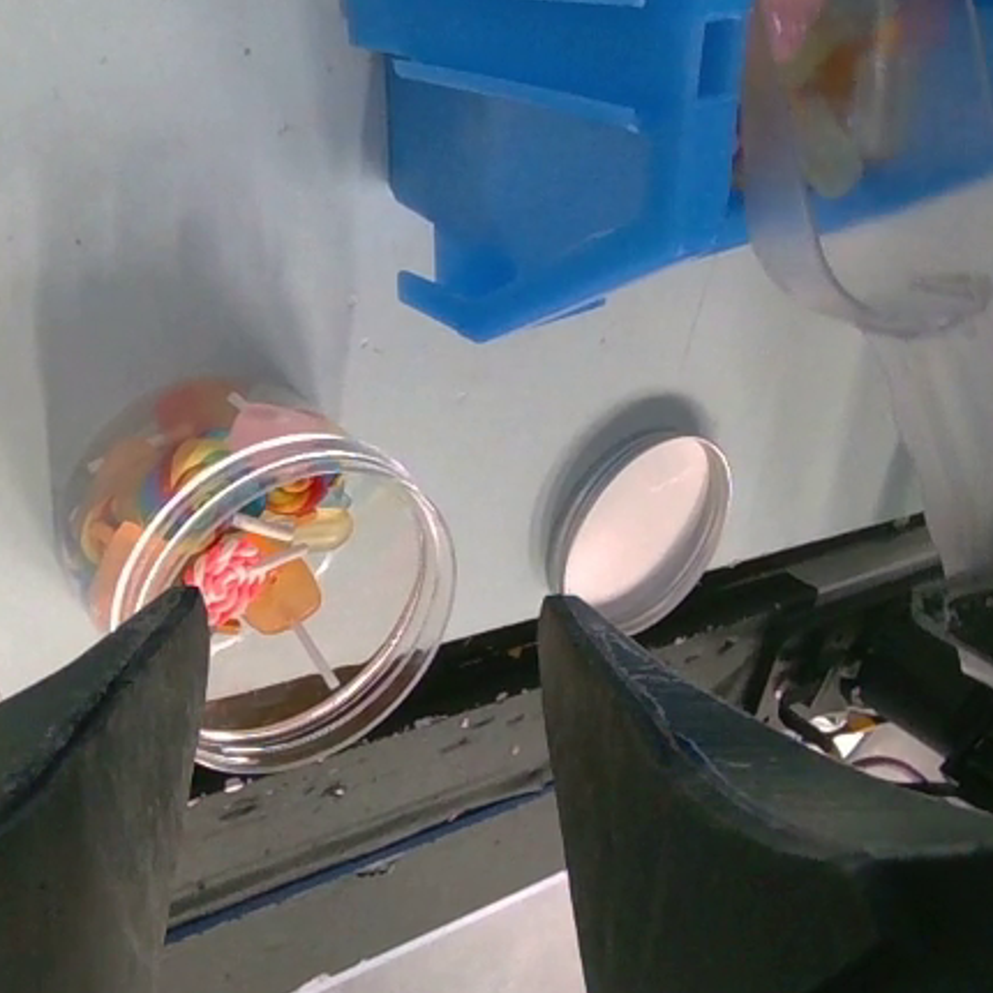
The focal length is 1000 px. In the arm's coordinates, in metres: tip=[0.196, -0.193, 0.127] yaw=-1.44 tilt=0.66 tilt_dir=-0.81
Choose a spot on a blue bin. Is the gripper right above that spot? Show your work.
Blue bin: pixel (555, 144)
Where the gripper would land: (104, 356)
Offset right in the image ≈ 0.069 m
Offset up in the image ≈ 0.055 m
Image right, in the arm's axes = (cos(yaw), sin(yaw)) = (cos(-1.44), sin(-1.44)) = (0.130, -0.991)
Image up, in the arm's axes = (-sin(yaw), cos(yaw)) = (0.991, 0.130)
Move = offset right × image right + offset up × image up = 0.069 × (0.130, -0.991) + 0.055 × (0.991, 0.130) = (0.063, -0.061) m
Target = tip + move = (0.196, -0.193) + (0.063, -0.061) = (0.259, -0.254) m
Distance to move = √(0.063² + (-0.061)²) = 0.088 m
Lined up (within 0.02 m)? 0.088 ≥ 0.02, so no
